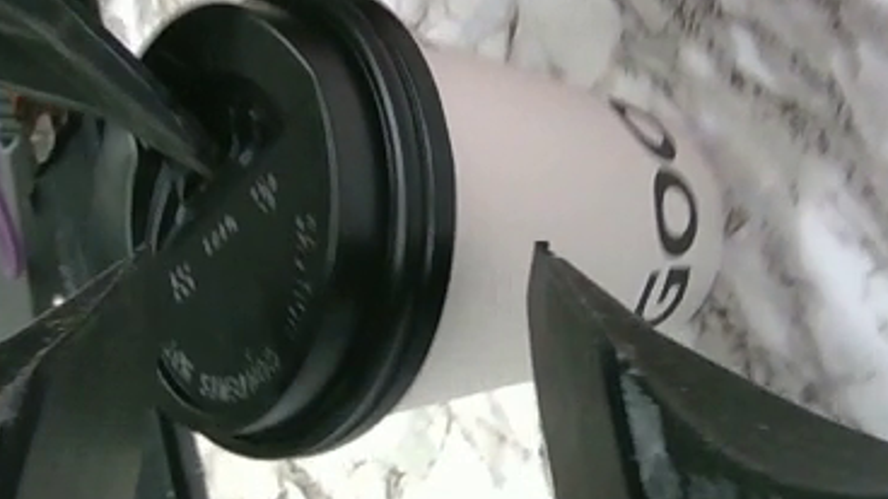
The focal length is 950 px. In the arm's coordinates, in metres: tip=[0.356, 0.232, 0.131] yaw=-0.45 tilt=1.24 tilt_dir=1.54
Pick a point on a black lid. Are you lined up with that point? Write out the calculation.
Black lid: at (312, 297)
Where the gripper would land if it went straight down: (342, 284)
Error right in the picture ≈ 0.000 m
Error up in the picture ≈ -0.002 m
Picture right, in the arm's axes = (cos(yaw), sin(yaw)) = (cos(-0.45), sin(-0.45)) = (0.900, -0.435)
Picture up, in the arm's axes = (-sin(yaw), cos(yaw)) = (0.435, 0.900)
Move = error right * picture right + error up * picture up = 0.000 * (0.900, -0.435) + (-0.002) * (0.435, 0.900) = (-0.001, -0.002) m
New position = tip + move = (0.356, 0.232) + (-0.001, -0.002) = (0.355, 0.230) m
Distance to move = sqrt((-0.001)^2 + (-0.002)^2) = 0.002 m
Lined up (within 0.02 m)? 0.002 < 0.02, so yes
